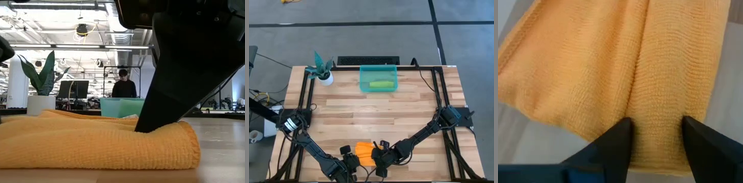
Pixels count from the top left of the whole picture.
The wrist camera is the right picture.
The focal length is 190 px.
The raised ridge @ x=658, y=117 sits 0.6 cm from the gripper's fingertips.
